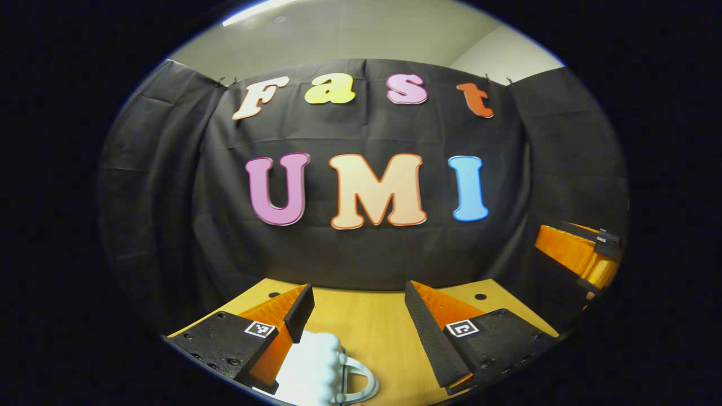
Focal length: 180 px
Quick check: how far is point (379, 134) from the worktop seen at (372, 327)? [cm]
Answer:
78.5
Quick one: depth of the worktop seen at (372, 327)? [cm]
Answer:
45.0
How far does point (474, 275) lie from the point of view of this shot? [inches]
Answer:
25.5
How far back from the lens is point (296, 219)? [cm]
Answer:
69.8
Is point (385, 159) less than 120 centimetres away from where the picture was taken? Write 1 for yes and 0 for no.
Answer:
1
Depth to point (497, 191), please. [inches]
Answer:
23.1
